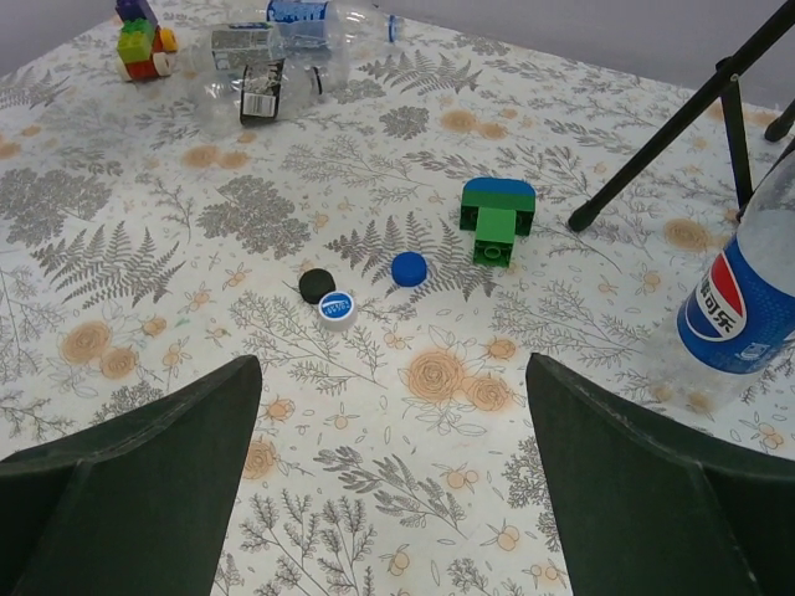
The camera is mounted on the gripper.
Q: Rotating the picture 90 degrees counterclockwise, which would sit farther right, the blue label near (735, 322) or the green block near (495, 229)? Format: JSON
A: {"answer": "the blue label"}
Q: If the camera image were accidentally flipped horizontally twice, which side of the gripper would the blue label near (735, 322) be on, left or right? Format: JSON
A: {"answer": "right"}
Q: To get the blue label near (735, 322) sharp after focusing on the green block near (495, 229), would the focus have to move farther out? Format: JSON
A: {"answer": "no"}
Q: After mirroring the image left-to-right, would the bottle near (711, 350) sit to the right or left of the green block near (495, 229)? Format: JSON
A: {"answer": "left"}
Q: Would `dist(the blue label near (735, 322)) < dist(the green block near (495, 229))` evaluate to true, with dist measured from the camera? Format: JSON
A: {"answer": "yes"}
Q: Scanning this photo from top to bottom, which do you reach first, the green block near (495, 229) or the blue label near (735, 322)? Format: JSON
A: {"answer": "the green block"}
